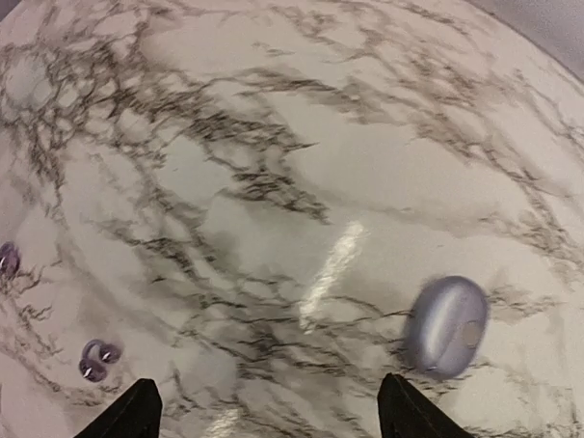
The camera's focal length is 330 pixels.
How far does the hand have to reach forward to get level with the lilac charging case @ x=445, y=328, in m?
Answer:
0.061 m
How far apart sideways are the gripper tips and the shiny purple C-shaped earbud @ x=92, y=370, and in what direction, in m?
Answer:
left by 0.119 m
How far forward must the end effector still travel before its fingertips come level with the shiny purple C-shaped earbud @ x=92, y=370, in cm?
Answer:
6.9 cm
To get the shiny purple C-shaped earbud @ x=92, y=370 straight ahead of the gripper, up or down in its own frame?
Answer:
down
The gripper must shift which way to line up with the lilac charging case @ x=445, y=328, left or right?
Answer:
right
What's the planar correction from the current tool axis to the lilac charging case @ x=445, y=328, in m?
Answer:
right by 0.100 m / down by 0.034 m
